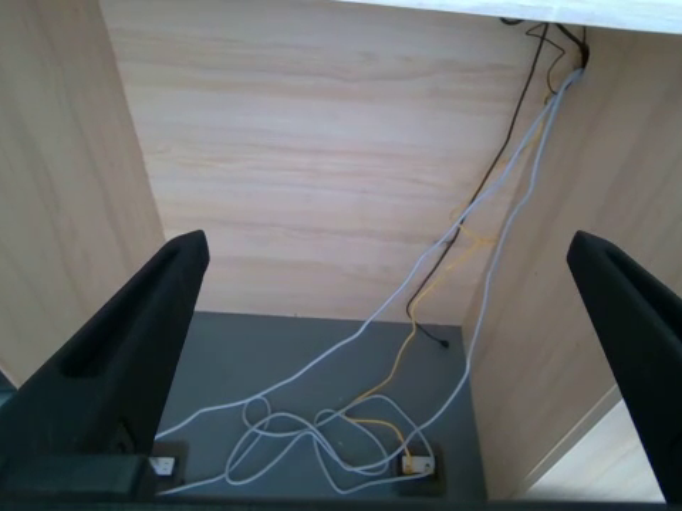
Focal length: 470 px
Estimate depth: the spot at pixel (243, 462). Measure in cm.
104.4 cm.
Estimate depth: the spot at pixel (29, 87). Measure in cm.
62.7 cm.
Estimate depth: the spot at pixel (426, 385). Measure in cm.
116.9 cm.
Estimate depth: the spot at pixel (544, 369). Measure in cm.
81.0 cm.
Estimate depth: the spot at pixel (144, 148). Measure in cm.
95.0 cm.
